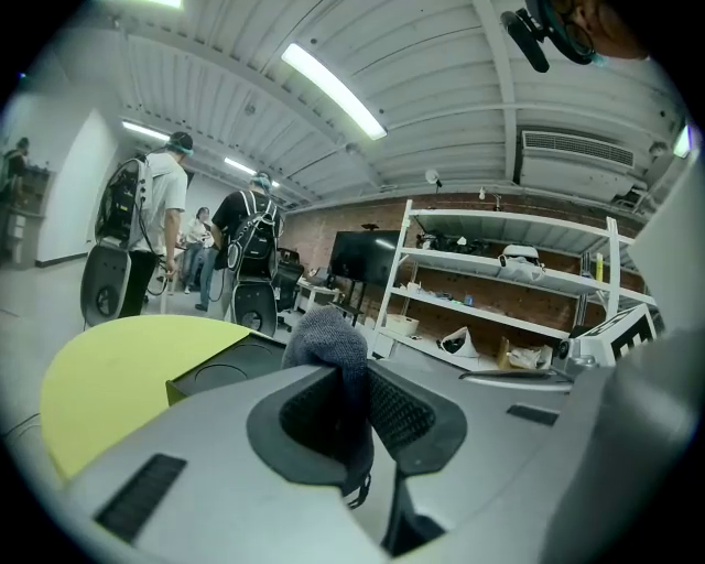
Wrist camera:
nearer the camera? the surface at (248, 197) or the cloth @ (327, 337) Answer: The cloth @ (327, 337).
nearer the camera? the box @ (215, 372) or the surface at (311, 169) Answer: The box @ (215, 372).
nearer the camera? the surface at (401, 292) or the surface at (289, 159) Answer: The surface at (401, 292).
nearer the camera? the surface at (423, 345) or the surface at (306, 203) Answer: The surface at (423, 345).
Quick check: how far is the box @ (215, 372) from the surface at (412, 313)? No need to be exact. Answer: 2.3 metres.
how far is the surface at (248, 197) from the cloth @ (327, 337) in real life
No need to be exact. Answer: 1.3 metres.
